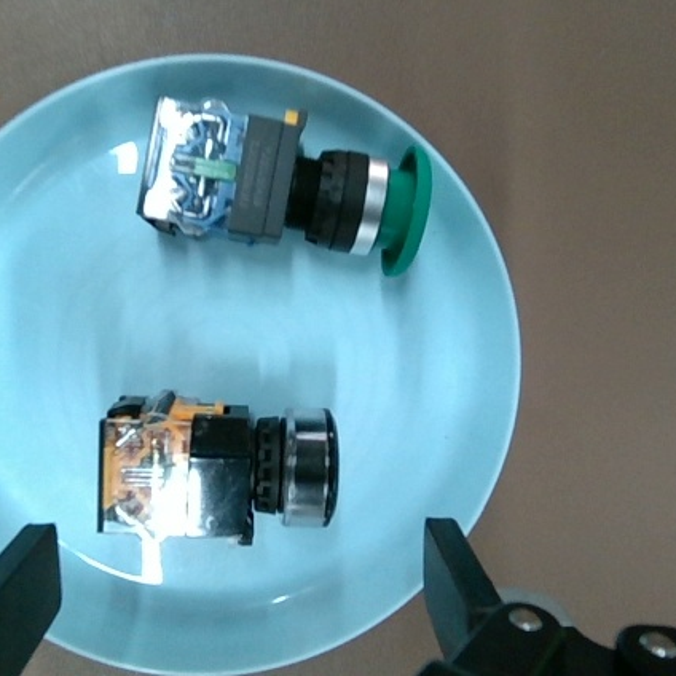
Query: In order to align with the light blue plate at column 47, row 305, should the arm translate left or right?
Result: left
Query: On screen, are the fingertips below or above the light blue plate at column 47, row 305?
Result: below
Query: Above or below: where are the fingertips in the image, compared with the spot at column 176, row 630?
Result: above
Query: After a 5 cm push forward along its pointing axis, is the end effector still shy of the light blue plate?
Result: no
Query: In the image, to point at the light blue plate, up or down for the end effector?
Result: up
